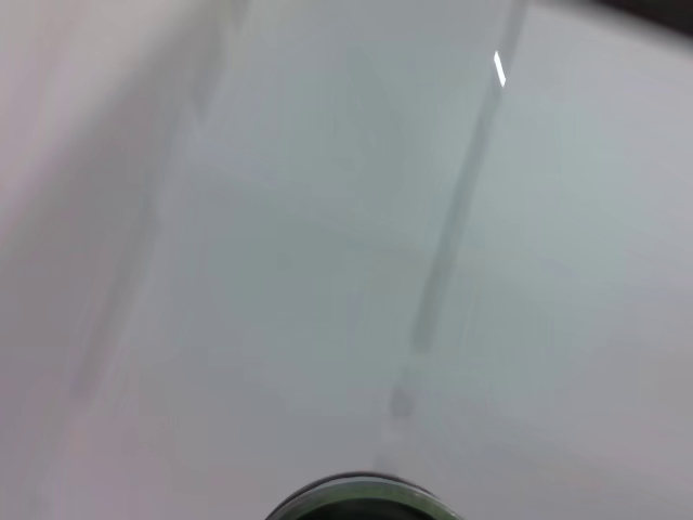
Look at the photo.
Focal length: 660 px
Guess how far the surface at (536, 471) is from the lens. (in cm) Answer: 61.3 cm, roughly.
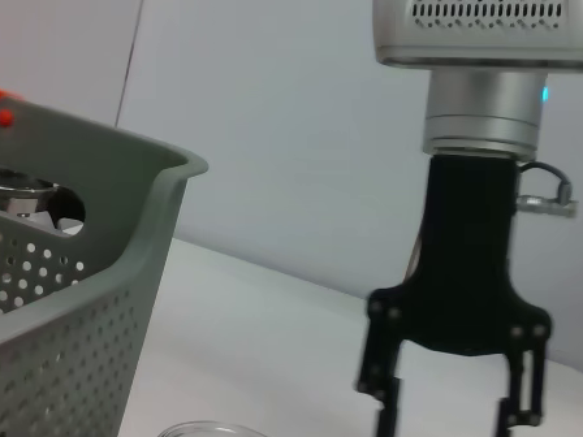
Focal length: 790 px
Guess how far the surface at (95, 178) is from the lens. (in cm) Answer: 40.7 cm, roughly.
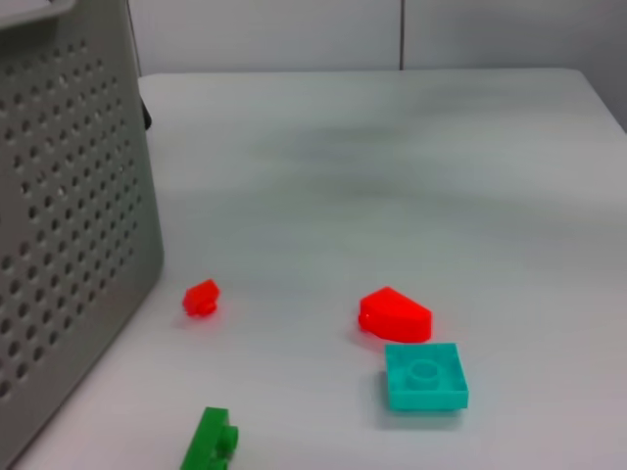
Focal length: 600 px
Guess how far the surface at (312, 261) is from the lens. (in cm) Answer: 36.5 cm, roughly.
